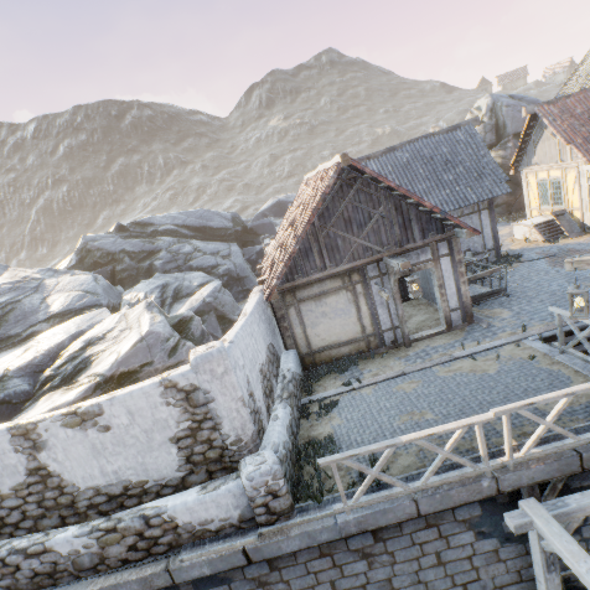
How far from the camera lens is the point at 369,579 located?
717 cm

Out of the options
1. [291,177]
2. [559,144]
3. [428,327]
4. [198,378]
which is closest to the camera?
[198,378]

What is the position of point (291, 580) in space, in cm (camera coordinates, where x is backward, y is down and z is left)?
(-710, 533, 7)

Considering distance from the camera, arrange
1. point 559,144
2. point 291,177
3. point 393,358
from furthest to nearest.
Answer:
point 291,177
point 559,144
point 393,358

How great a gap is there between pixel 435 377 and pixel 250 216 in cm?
5167

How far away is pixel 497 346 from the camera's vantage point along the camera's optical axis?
1112 centimetres

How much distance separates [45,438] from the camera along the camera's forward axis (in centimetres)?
732

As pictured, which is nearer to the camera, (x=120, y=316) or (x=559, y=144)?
(x=120, y=316)

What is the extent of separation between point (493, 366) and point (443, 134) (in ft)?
39.3

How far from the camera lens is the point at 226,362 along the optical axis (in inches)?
292

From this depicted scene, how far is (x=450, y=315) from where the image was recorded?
41.9 feet

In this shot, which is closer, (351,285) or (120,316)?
(351,285)

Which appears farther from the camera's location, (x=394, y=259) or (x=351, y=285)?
(x=351, y=285)

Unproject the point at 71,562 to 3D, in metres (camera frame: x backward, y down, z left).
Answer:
(-6.90, 5.04, 4.22)

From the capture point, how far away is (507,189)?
1673 cm

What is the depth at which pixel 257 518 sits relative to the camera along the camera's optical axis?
273 inches

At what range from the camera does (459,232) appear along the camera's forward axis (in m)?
11.7

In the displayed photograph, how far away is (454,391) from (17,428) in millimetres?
9540

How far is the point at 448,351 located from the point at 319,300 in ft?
13.1

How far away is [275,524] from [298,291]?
22.1ft

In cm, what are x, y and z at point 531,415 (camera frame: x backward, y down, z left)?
(-678, 203, -389)

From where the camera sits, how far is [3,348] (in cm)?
1569

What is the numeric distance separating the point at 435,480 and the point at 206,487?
4.10 m
